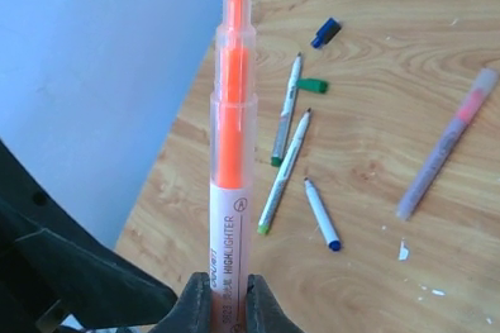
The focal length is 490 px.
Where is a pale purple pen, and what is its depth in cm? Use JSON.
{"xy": [486, 80], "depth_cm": 34.1}
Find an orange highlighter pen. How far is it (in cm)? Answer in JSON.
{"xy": [233, 101], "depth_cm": 9.9}
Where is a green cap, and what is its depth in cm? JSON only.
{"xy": [309, 84], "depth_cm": 49.8}
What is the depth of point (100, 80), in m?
0.738
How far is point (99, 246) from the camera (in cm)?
19.9
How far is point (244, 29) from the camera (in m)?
0.093
